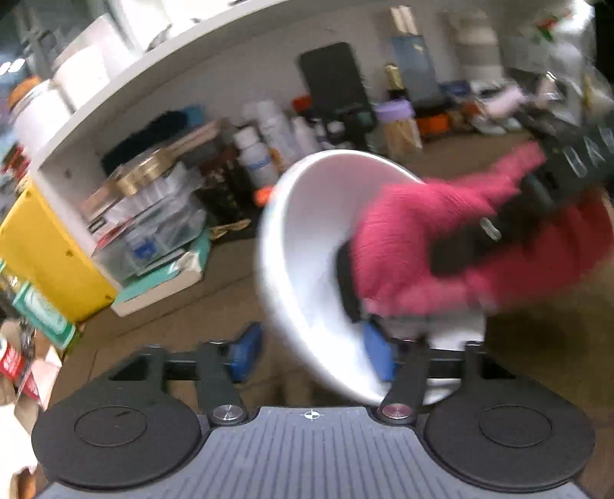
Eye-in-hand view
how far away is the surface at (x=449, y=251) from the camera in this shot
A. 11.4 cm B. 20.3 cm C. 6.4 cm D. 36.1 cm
A
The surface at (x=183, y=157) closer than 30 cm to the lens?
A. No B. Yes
A
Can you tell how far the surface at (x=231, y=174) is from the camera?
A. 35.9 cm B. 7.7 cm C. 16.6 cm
A
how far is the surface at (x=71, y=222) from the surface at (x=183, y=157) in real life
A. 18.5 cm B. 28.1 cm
A
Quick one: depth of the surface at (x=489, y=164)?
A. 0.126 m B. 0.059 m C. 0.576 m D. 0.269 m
D
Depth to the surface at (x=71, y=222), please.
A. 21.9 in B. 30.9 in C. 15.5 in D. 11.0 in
D
